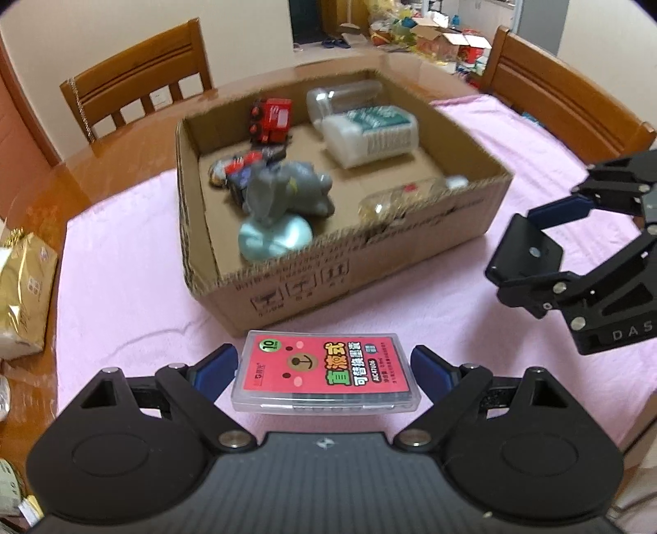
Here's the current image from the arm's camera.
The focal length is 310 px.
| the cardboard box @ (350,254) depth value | 19.2 cm |
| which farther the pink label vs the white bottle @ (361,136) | the white bottle |
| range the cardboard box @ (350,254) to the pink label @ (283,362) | 8.4 cm |
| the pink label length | 7.2 cm |
